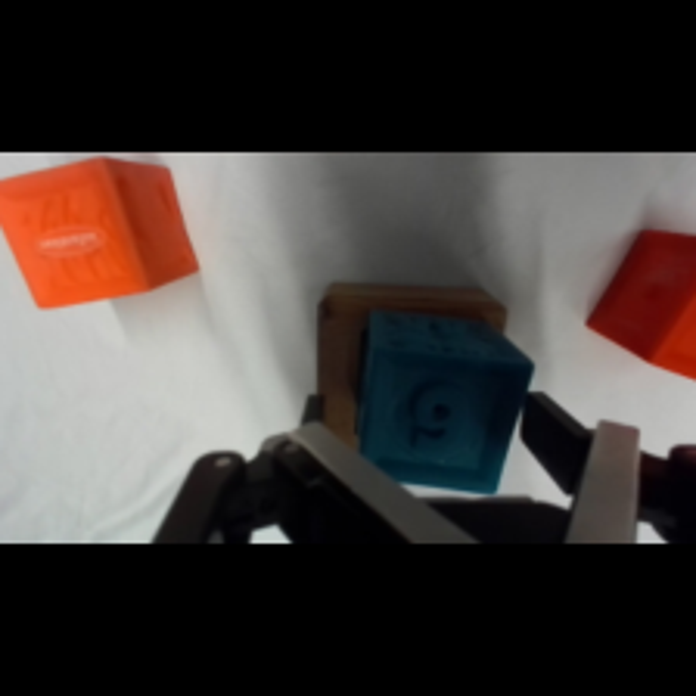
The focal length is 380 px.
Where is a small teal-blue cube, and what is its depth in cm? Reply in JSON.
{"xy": [442, 399], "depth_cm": 13.0}
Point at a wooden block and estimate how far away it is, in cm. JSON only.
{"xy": [343, 312], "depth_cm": 17.5}
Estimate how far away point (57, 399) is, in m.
0.241
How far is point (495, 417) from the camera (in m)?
0.133
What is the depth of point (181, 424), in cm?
24.3
